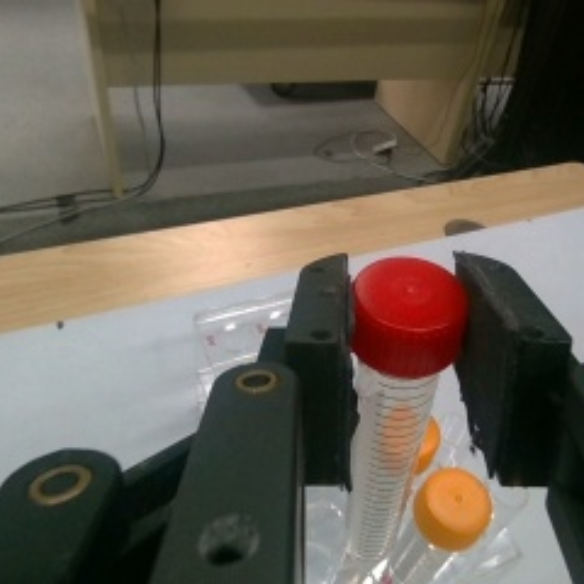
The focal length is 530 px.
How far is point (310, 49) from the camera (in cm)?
151.1
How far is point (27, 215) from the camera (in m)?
1.435
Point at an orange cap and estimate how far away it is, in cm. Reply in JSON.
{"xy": [453, 500], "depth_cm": 14.9}
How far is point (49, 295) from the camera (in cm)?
36.9
